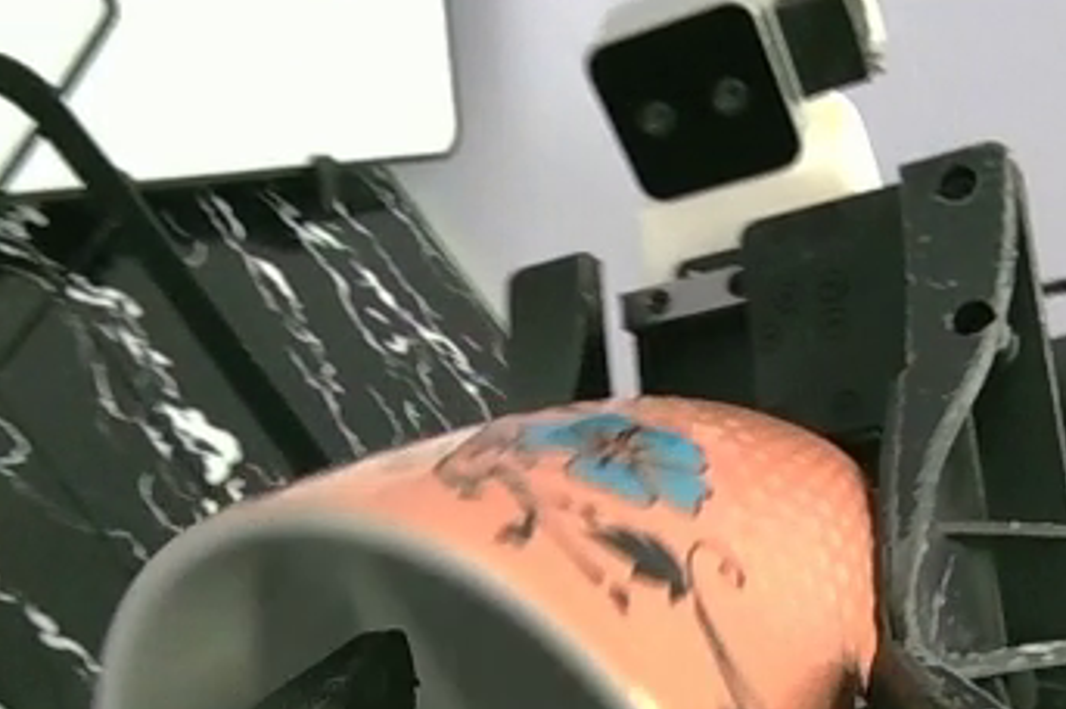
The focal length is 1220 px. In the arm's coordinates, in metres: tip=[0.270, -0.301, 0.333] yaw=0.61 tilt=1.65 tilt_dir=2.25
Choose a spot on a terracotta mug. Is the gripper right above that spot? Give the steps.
Terracotta mug: pixel (632, 592)
Spot straight below the gripper: (644, 669)
Offset right in the picture ~ -0.021 m
Offset up in the picture ~ -0.015 m (measured parallel to the ground, though from here the point appears above the landing spot)
Picture right, in the arm's axes = (cos(yaw), sin(yaw)) = (cos(0.61), sin(0.61)) = (0.820, 0.573)
Picture up, in the arm's axes = (-sin(yaw), cos(yaw)) = (-0.573, 0.820)
Move = offset right * picture right + offset up * picture up = -0.021 * (0.820, 0.573) + (-0.015) * (-0.573, 0.820) = (-0.009, -0.024) m
Goal = tip + move = (0.270, -0.301) + (-0.009, -0.024) = (0.261, -0.325) m
Length of the move = sqrt((-0.009)**2 + (-0.024)**2) = 0.026 m
Lined up (within 0.02 m)? 0.026 >= 0.02, so no
